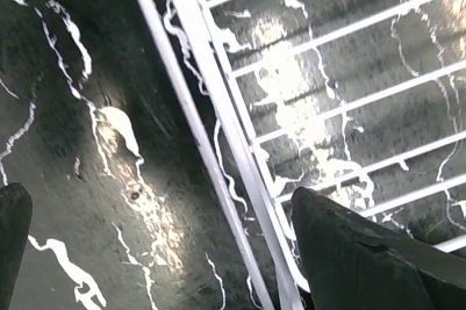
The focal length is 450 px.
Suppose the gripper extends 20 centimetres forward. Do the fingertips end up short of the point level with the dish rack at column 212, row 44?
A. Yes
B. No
B
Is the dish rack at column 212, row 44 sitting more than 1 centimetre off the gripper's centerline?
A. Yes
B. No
A
